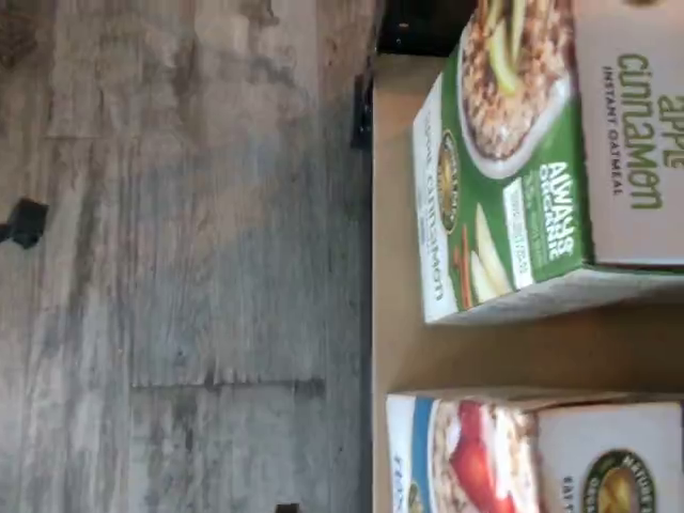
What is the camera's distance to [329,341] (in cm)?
45.4

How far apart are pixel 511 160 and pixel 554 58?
0.041 m

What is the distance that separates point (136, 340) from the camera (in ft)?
1.459

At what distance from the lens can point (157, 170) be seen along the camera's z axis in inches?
18.46

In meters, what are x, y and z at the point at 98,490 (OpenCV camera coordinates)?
(-0.165, 0.145, 0.425)

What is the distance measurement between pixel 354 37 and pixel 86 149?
217 mm

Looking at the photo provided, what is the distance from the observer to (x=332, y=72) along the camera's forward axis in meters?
0.493

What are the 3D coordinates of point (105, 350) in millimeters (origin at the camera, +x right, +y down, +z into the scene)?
(-168, 56, 442)

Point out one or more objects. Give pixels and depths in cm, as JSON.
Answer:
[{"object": "green-and-white box", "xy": [514, 160], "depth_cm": 22.7}]

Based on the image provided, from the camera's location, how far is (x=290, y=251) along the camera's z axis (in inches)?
18.28

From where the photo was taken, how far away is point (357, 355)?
453 mm

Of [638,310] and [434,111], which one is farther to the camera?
[638,310]

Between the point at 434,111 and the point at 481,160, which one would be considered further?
the point at 434,111

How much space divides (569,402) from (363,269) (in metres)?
0.292

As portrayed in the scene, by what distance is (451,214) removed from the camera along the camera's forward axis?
305 mm

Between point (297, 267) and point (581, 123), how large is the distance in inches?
11.61

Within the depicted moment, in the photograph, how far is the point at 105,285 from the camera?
1.478 ft

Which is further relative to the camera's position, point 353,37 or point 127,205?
point 353,37
